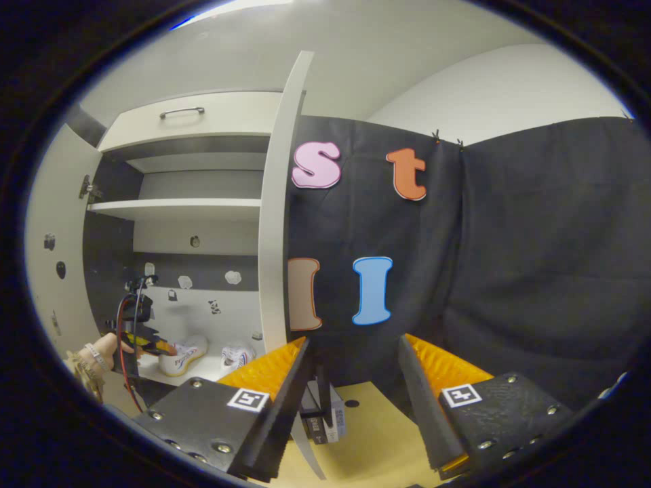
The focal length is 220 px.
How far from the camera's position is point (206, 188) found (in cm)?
56.0

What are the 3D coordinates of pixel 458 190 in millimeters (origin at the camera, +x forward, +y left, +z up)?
(762, -549, 261)

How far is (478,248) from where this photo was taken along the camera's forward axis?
26.26 inches

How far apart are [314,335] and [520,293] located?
2.513ft

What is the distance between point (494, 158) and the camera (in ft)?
2.012

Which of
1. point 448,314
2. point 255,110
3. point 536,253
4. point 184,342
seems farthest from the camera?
point 448,314

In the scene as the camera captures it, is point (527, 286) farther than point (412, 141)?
No

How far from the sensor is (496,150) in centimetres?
60.1

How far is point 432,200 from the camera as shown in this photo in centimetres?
75.4

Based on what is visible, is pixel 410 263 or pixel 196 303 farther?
pixel 410 263

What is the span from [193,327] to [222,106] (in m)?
0.692

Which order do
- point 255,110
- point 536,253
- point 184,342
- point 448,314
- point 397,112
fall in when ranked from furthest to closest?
1. point 397,112
2. point 448,314
3. point 184,342
4. point 536,253
5. point 255,110

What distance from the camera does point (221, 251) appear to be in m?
0.600

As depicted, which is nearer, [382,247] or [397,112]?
[382,247]

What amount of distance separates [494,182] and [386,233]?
50.2 centimetres

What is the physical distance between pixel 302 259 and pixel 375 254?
10.30 inches

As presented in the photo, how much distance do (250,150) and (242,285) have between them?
1.403ft

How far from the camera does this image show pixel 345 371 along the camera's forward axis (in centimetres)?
77.5

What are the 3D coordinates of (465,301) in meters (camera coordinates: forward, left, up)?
(0.677, -0.531, -0.253)

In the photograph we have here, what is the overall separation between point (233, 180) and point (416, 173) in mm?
668

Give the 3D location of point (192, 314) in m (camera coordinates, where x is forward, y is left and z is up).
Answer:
(0.566, 0.432, -0.248)

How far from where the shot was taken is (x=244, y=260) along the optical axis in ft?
2.024

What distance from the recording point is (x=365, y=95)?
1.485 meters
